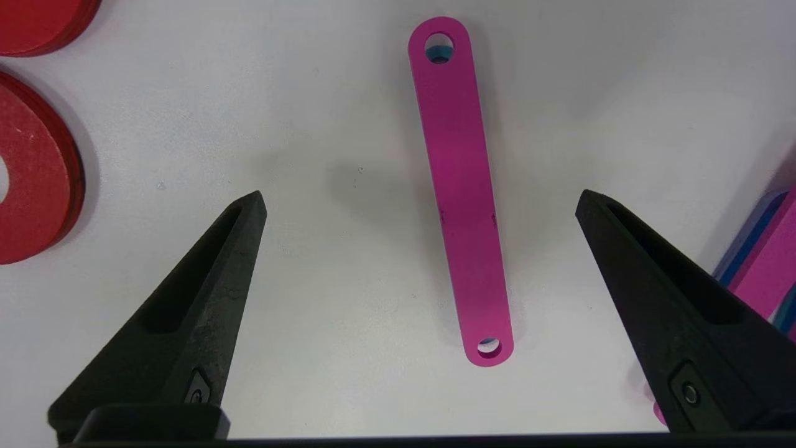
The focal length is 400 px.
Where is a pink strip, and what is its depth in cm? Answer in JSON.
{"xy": [461, 192], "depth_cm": 14.1}
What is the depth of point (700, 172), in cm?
15.1
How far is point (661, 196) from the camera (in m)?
0.154
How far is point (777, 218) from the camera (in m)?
0.147
